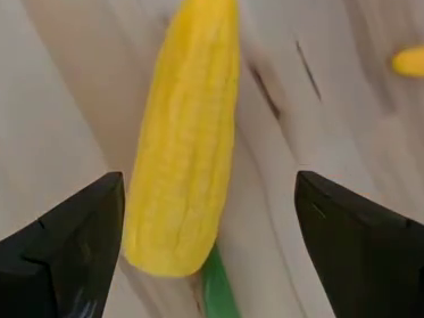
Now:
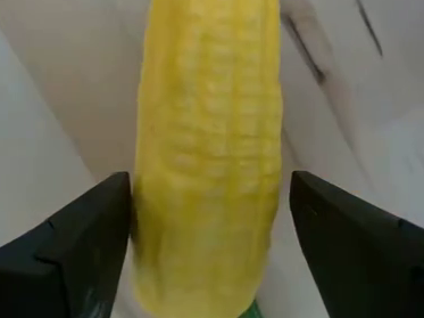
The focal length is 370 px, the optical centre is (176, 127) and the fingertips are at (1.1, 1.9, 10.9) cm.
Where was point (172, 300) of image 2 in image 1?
[146, 254]
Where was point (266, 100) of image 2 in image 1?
[222, 136]
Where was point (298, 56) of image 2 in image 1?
[262, 99]
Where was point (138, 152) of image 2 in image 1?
[136, 161]
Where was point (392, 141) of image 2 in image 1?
[327, 161]
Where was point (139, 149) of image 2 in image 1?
[137, 160]
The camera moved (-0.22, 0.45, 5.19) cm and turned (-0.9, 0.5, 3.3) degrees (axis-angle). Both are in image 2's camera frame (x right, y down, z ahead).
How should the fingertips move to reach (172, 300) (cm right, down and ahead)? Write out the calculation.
Match in image 1: (146, 254)
Lens distortion: small
Without the rotation = (146, 254) rotated by (0.9, -0.5, -3.3) degrees = (150, 249)
Disparity in y = 249 - 300 = -51 px
Pixels from centre = 249 - 127 = 122 px
Depth = (focal length * move down - pixels from centre * move ahead) / disparity = (370 * 0.45 - 122 * 5.19) / (-51) = (166.5 - 633.18) / (-51) = -466.68 / (-51) = 9.2 cm
Right of the camera = (x - centre x) * depth / focal length = (172 - 176) * 9.2 / 370 = -0.1 cm
Down from the camera = (y - centre y) * depth / focal length = (300 - 127) * 9.2 / 370 = 4.3 cm
From the fingertips = (right, down, depth) - fingertips = (-0.1, 4.3, 9.2) - (1.1, 1.9, 10.9) = (-1.2, 2.4, -1.7) cm
Would closing now pinch that exact spot? maybe
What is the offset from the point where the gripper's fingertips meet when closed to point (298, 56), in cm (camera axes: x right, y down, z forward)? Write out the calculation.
Match in image 1: (262, 99)
Lens distortion: small
Without the rotation = (262, 99) rotated by (0.9, -0.5, -3.3) degrees = (257, 88)
Disparity in x = 257 - 298 = -41 px
Pixels from centre = 257 - 176 = 81 px
Depth = (focal length * move right - pixels from centre * move ahead) / disparity = (370 * (-0.22) - 81 * 5.19) / (-41) = (-81.4 - 420.39) / (-41) = -501.79 / (-41) = 12.2 cm
Right of the camera = (x - centre x) * depth / focal length = (298 - 176) * 12.2 / 370 = 4.0 cm
Down from the camera = (y - centre y) * depth / focal length = (56 - 127) * 12.2 / 370 = -2.3 cm
From the fingertips = (right, down, depth) - fingertips = (4.0, -2.3, 12.2) - (1.1, 1.9, 10.9) = (2.9, -4.2, 1.3) cm
Would closing now pinch that exact spot? no
